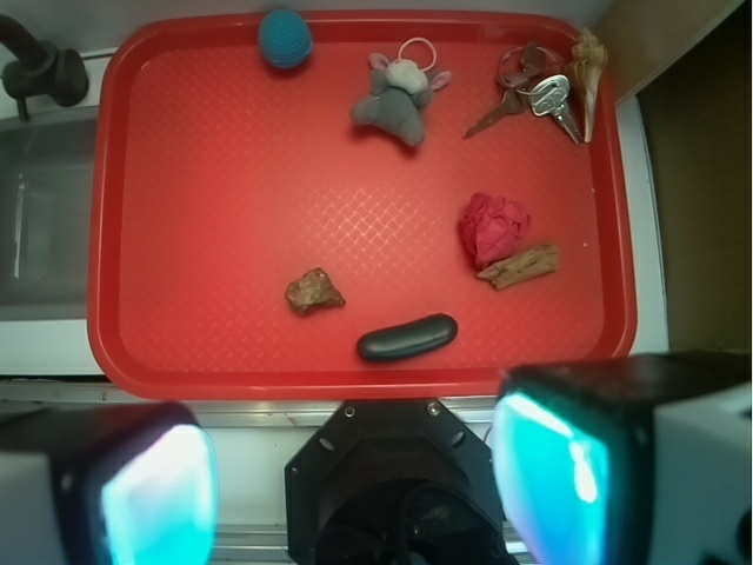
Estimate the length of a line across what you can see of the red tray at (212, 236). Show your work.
True size ≈ 41.2 cm
Edges: (92, 209), (625, 201)
Size in the image = √((625 - 92)² + (209 - 201)²) = 533 px
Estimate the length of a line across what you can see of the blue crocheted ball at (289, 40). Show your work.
True size ≈ 4.1 cm
Edges: (258, 40), (312, 40)
Size in the image = 312 - 258 = 54 px
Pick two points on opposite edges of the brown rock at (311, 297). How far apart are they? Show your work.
True size ≈ 3.5 cm
Edges: (292, 309), (333, 284)
Size in the image = √((333 - 292)² + (309 - 284)²) = 48 px
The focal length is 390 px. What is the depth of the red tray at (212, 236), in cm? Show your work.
Distance from the camera = focal length · true size / size in the image = 390 · 41.2 / 533 = 30.1 cm
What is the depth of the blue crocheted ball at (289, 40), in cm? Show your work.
Distance from the camera = focal length · true size / size in the image = 390 · 4.1 / 54 = 29.6 cm
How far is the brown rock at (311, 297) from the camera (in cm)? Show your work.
Distance from the camera = focal length · true size / size in the image = 390 · 3.5 / 48 = 28.4 cm
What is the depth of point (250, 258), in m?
0.295
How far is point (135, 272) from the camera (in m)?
0.292
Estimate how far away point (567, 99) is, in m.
0.305
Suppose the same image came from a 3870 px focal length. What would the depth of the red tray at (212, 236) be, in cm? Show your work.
Distance from the camera = focal length · true size / size in the image = 3870 · 41.2 / 533 = 299.1 cm
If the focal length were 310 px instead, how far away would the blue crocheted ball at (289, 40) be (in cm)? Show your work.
Distance from the camera = focal length · true size / size in the image = 310 · 4.1 / 54 = 23.5 cm
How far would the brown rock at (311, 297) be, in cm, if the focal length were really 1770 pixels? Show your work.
Distance from the camera = focal length · true size / size in the image = 1770 · 3.5 / 48 = 129.1 cm
